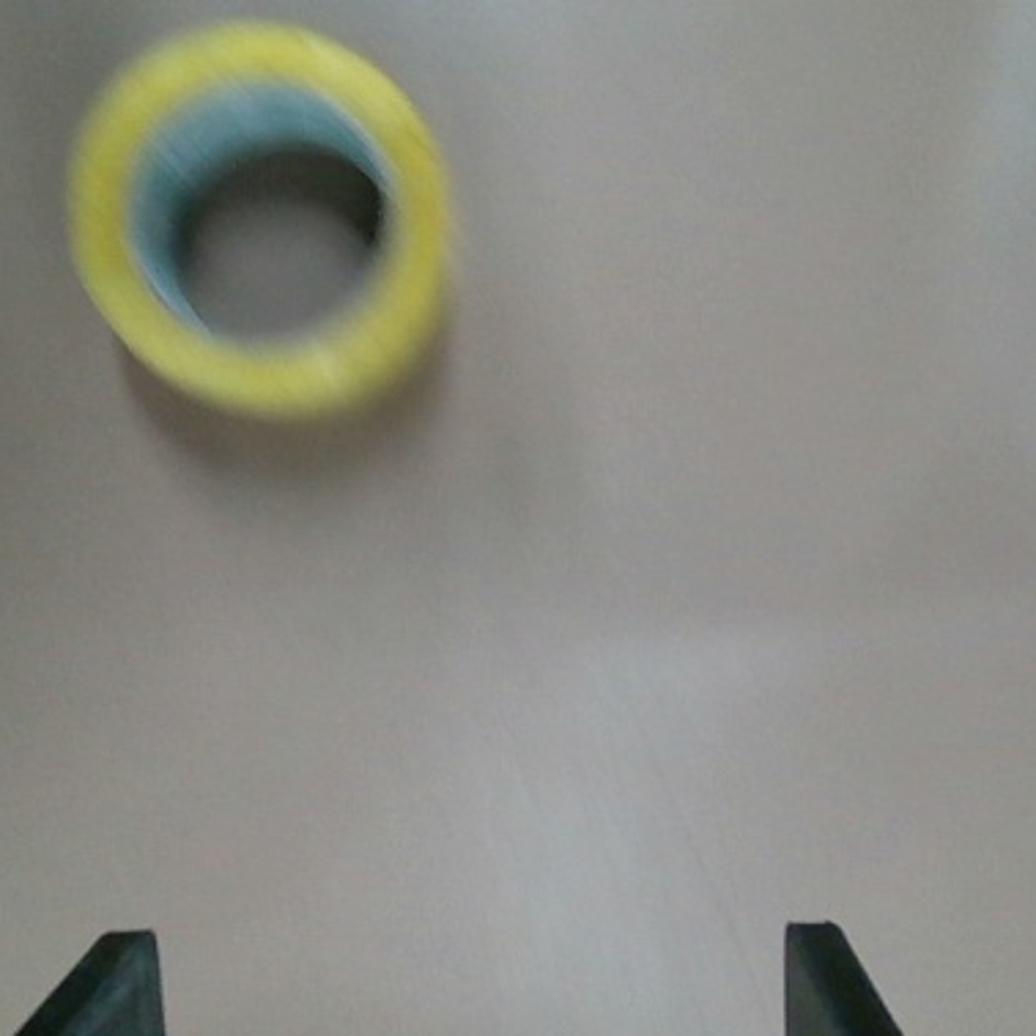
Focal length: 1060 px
(1) How wide is the tape from the gripper's point of view?
Options: 117 mm | 24 mm | 11 mm | 53 mm
Solution: 117 mm
